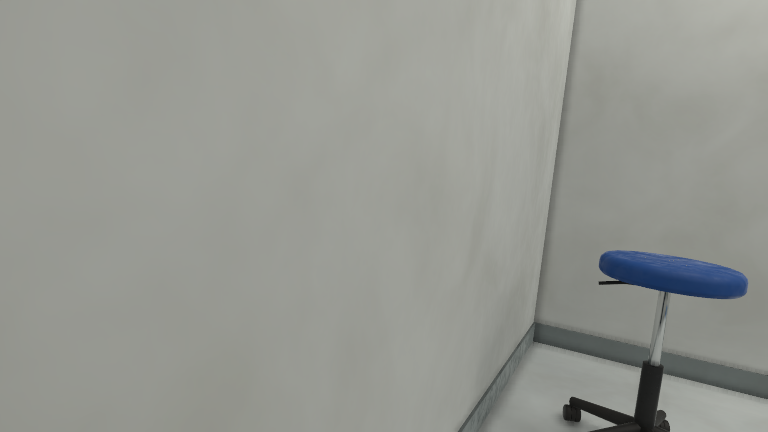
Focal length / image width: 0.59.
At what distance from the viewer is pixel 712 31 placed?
5.846 feet

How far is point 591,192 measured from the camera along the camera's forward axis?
6.575 feet

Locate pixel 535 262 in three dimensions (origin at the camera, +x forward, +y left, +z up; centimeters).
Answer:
(194.9, -64.4, -19.8)

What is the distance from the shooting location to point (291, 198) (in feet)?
1.485

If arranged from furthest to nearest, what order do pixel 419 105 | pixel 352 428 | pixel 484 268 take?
pixel 484 268
pixel 419 105
pixel 352 428

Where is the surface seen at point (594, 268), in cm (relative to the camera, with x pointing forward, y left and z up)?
(201.2, -92.3, -23.0)

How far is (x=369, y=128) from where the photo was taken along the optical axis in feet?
1.867

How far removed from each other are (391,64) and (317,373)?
1.301 feet

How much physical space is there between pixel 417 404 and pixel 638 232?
149.4 cm

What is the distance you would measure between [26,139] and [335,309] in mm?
369

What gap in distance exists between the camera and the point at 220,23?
1.148 ft

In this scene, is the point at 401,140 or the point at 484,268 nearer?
the point at 401,140

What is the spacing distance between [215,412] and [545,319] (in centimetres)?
195.9

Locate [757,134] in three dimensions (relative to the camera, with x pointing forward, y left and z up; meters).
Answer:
(1.732, -1.410, 0.308)

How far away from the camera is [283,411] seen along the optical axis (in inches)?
19.20

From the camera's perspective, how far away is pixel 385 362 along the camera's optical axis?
0.706 meters

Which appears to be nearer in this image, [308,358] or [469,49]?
[308,358]

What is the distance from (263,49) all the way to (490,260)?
95.5 cm

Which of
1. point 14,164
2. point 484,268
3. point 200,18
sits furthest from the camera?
point 484,268

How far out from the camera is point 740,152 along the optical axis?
69.21 inches

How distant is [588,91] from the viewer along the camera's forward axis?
6.536 ft

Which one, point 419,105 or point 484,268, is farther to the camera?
point 484,268

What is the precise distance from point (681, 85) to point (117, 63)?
2.104 metres
